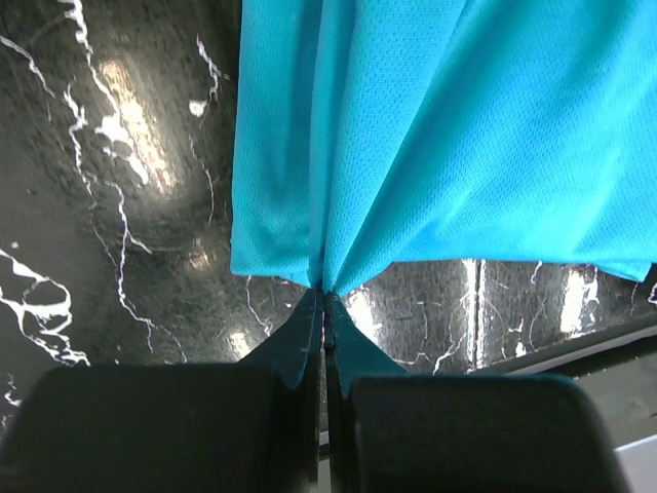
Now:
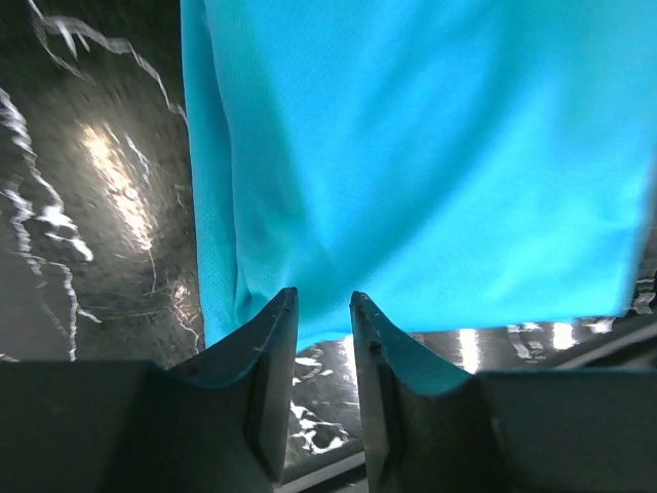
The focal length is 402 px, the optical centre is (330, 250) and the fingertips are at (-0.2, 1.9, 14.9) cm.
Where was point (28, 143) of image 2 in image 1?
[85, 37]
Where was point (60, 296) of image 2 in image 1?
[110, 220]
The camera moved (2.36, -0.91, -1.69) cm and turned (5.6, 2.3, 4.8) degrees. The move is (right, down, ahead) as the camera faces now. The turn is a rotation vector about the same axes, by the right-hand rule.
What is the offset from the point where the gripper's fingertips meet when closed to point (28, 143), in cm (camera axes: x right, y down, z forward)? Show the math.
In image 1: (85, 37)
Lens distortion: small
Without the rotation = (85, 37) rotated by (-5.6, -2.3, -4.8) degrees = (58, 101)
Shift in y = 101 − 143 = -42 px
Pixels from centre = 101 − 250 = -149 px
Depth = (focal length × move down − pixels from centre × move ahead) ÷ shift = (402 × (-0.91) − (-149) × (-1.69)) ÷ (-42) = (-365.82 − 251.81) ÷ (-42) = -617.63 ÷ (-42) = 14.7 cm
Right of the camera ≈ -11.2 cm
Down from the camera ≈ -4.0 cm
Offset = (right, down, depth) − fingertips = (-11.2, -4.0, 14.7) − (-0.2, 1.9, 14.9) = (-11.0, -5.9, -0.2) cm
Between the fingers? no
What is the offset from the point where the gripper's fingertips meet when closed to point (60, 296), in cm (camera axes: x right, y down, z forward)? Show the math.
In image 1: (110, 220)
Lens distortion: small, but the parallax is too slight for a reliable depth
Depth ≈ 17.3 cm
Right of the camera ≈ -11.8 cm
Down from the camera ≈ 2.0 cm
Offset = (right, down, depth) − fingertips = (-11.8, 2.0, 17.3) − (-0.2, 1.9, 14.9) = (-11.6, 0.1, 2.4) cm
Between the fingers? no
